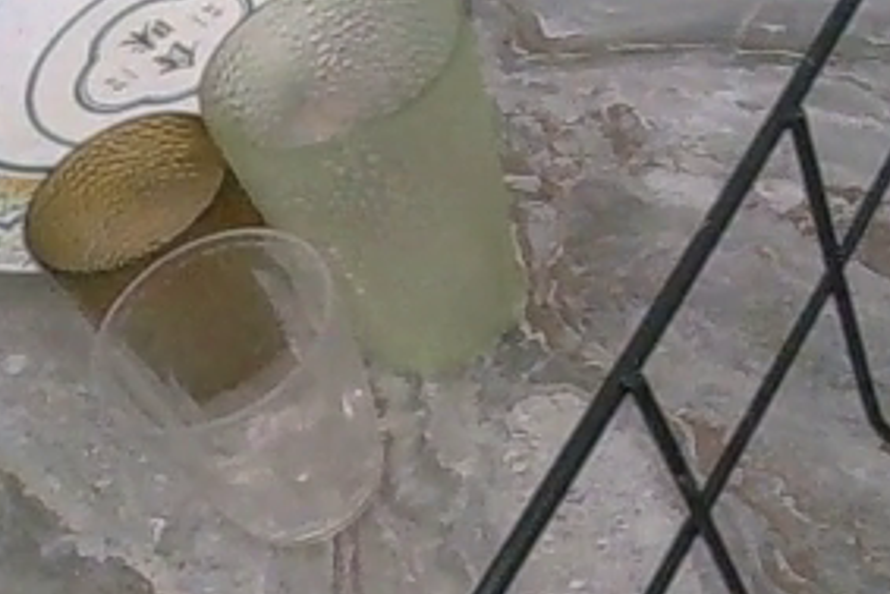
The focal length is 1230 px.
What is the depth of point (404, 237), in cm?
35.6
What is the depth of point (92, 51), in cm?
56.1
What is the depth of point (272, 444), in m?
0.355
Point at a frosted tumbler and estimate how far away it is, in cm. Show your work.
Location: (350, 114)
Edges: (270, 221), (498, 123)
Span in the image = sqrt((498 - 270)^2 + (221 - 123)^2) = 248 px
Physical span ≈ 7.2 cm
Depth = focal length * physical span / span in the image = 1230 * 7.2 / 248 = 35.7 cm
